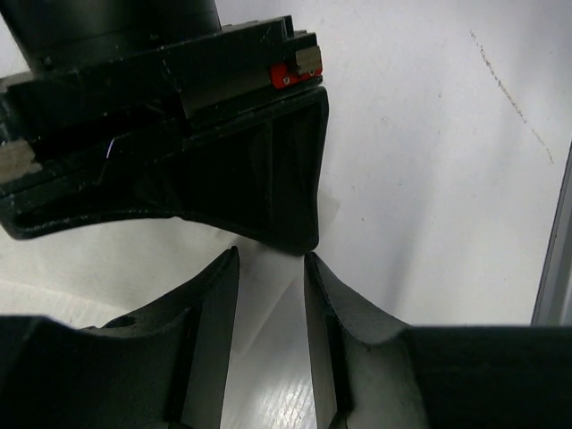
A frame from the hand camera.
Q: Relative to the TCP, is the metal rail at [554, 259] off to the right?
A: Yep.
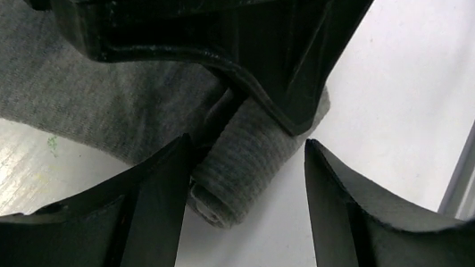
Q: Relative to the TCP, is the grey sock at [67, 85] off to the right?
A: Nope.
